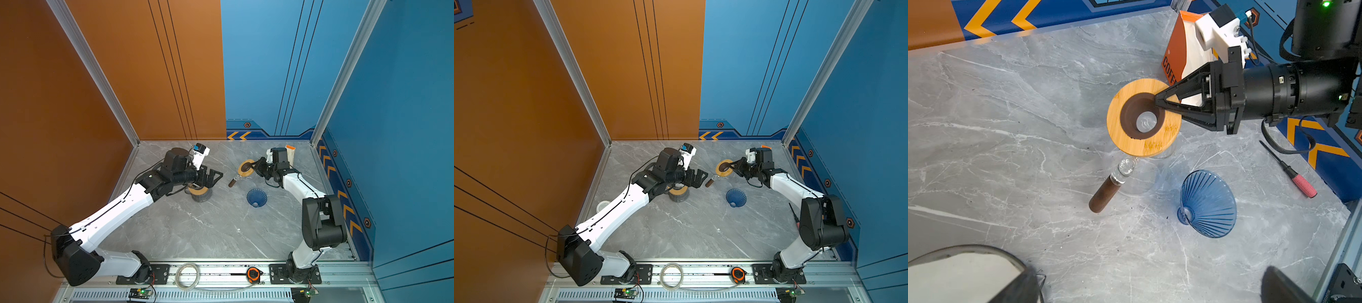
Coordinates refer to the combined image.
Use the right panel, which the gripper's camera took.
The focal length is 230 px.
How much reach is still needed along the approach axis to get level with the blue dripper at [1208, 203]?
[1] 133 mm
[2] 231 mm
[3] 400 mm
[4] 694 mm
2
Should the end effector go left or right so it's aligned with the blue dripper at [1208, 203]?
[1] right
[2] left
1
